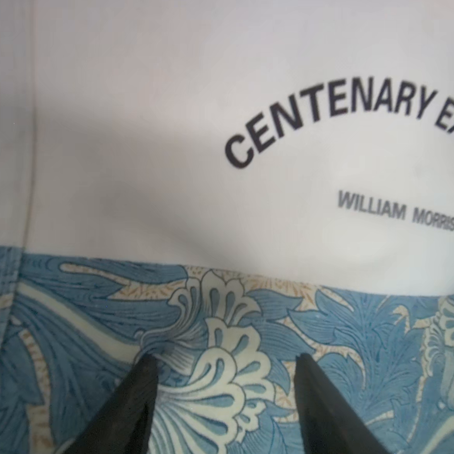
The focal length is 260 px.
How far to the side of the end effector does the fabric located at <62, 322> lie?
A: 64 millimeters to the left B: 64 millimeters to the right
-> A: 64 millimeters to the left
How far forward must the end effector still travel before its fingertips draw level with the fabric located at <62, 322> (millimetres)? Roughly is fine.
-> 11 millimeters
